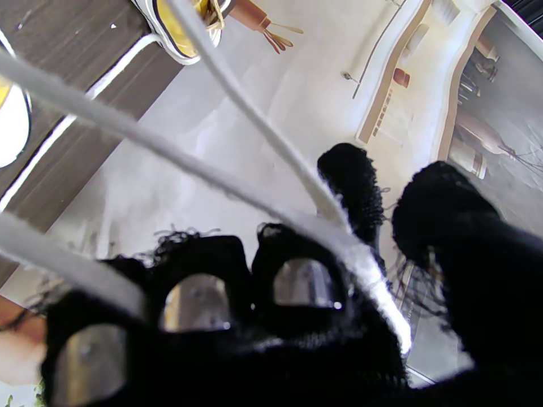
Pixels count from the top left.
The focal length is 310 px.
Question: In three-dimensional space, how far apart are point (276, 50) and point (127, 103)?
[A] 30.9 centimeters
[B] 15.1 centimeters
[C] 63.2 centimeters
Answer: A

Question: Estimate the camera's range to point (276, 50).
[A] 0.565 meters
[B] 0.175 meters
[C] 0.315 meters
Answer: A

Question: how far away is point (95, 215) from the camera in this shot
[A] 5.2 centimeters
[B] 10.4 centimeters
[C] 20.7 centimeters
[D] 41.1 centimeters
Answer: D

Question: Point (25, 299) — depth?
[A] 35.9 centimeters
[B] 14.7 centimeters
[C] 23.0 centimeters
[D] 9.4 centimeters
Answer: A

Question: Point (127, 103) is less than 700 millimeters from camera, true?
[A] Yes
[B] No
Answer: A

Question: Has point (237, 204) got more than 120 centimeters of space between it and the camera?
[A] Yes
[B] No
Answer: B

